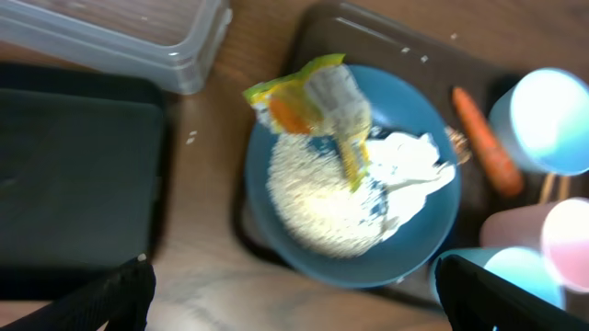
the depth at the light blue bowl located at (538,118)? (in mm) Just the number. 362
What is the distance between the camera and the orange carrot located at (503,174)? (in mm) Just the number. 322
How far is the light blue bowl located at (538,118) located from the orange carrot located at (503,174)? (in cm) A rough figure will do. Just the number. 11
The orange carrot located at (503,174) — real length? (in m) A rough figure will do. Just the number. 0.13
